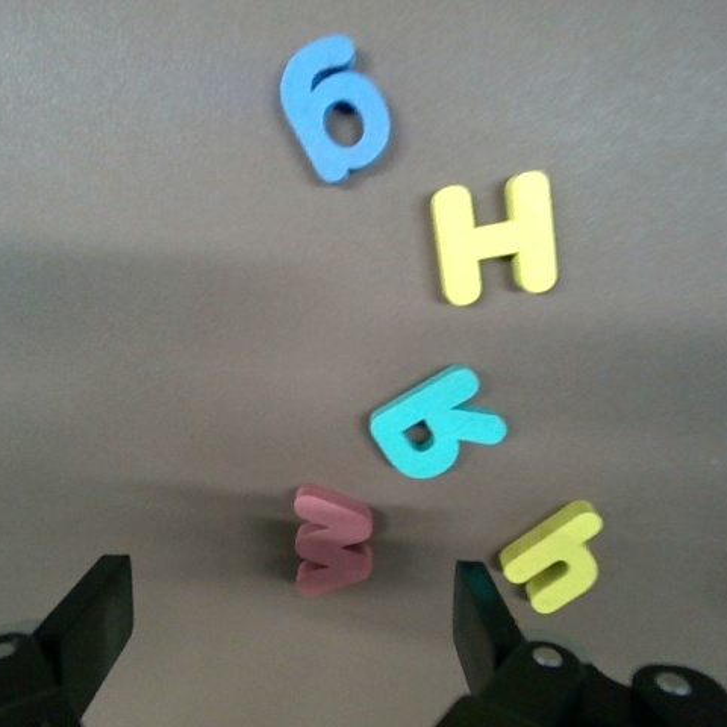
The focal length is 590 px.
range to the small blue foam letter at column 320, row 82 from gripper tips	13.8 cm
